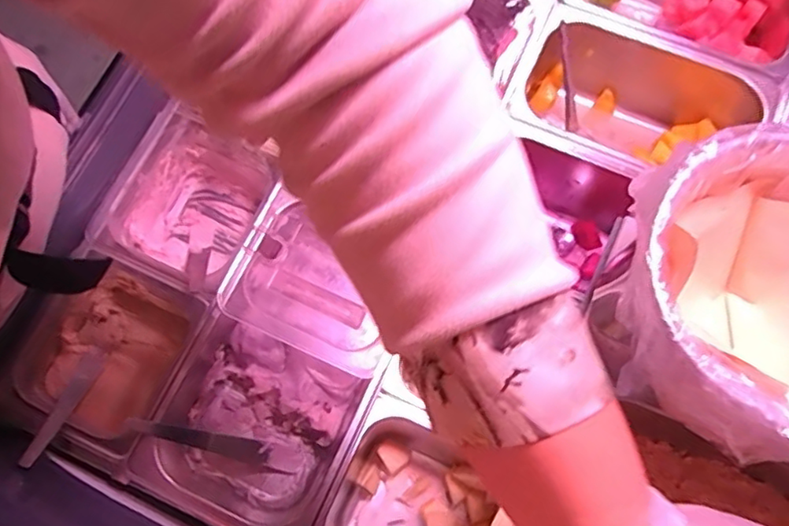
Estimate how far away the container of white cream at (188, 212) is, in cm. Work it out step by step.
Edges: (181, 104), (91, 254)
Physical size: about 19.1 cm
Apparent size = sqrt((181 - 91)^2 + (254 - 104)^2) = 175 px
Focal length: about 580 px
Distance = focal length * physical size / apparent size = 580 * 19.1 / 175 = 63.3 cm
